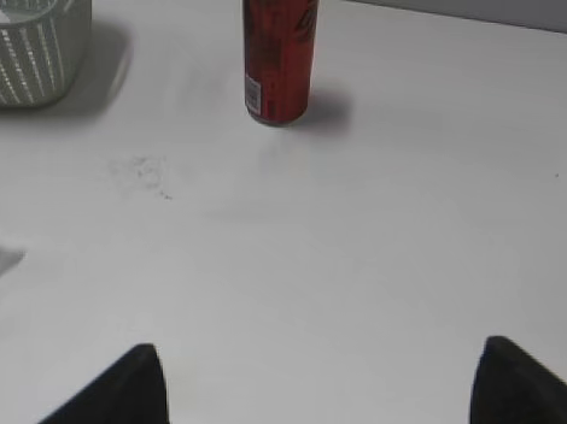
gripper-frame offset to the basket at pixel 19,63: left by 22 centimeters, then up by 3 centimeters, then forward by 37 centimeters
